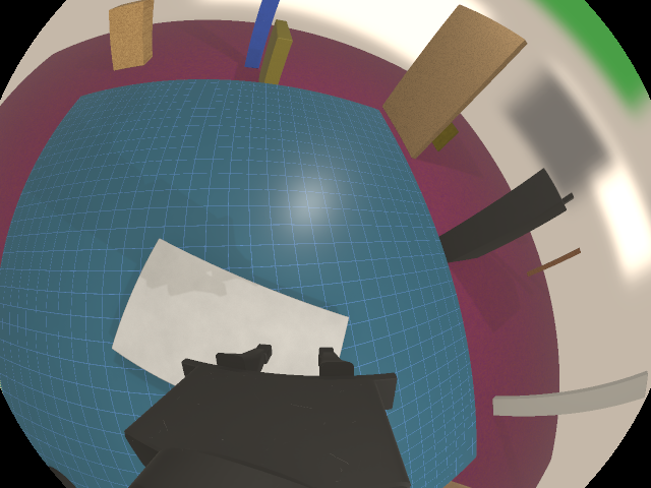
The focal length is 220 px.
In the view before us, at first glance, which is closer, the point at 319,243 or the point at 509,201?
the point at 319,243

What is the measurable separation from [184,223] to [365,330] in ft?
0.850

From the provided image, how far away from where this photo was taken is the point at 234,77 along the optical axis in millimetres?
1367

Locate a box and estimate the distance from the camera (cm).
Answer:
[218, 319], 18.6 cm

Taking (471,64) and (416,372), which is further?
(471,64)

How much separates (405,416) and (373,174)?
15.80 inches

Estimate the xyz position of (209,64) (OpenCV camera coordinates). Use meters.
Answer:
(-1.065, -1.641, 1.353)

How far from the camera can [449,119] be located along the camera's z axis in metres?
1.313

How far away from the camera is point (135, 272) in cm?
18.2

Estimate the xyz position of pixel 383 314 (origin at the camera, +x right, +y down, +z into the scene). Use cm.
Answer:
(7.8, 9.5, 28.0)

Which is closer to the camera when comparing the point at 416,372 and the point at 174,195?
the point at 174,195

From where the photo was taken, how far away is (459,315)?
33.5cm

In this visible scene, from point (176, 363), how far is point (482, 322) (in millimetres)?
1815

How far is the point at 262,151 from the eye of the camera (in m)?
0.313

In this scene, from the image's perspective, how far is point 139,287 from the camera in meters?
0.164

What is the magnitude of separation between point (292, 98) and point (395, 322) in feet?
1.552

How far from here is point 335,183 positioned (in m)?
0.341

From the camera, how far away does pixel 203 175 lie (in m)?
0.261
